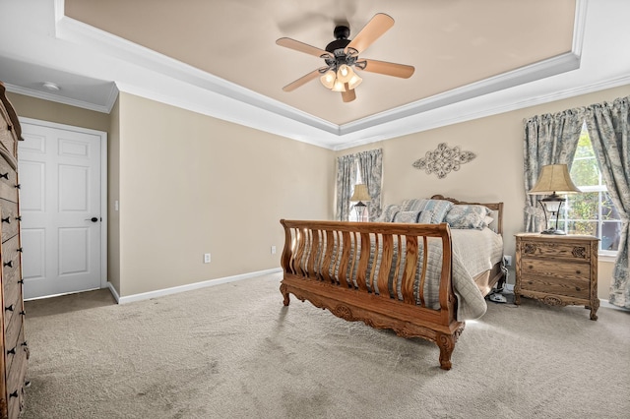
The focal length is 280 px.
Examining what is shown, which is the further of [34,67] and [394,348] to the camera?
[34,67]

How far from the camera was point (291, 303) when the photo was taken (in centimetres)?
287

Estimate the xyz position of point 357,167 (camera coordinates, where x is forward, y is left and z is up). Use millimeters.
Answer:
(5125, -795, 776)

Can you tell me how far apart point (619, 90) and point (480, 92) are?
1.24m

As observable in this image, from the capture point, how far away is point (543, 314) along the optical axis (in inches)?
103

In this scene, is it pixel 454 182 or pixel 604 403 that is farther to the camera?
pixel 454 182

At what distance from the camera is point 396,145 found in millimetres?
4598

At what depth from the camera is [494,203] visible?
3531mm

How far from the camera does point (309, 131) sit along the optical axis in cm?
452

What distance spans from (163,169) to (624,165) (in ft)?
15.8

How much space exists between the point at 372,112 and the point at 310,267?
8.96ft

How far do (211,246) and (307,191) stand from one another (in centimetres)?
201

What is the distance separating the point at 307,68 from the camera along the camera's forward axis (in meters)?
2.88

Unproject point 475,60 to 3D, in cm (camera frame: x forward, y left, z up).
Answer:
(272, -158, 147)

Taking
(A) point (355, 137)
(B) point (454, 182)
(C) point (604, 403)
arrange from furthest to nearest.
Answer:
(A) point (355, 137)
(B) point (454, 182)
(C) point (604, 403)

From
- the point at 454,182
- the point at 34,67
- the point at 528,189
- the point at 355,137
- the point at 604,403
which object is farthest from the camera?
the point at 355,137

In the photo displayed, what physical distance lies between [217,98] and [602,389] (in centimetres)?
400

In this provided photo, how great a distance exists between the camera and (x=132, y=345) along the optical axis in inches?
78.7

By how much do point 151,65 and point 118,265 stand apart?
2083 mm

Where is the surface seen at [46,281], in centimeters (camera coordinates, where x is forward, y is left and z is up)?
(320, 311, -84)

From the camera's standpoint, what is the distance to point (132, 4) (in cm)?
202

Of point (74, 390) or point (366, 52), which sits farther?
point (366, 52)

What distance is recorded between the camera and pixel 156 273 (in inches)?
124
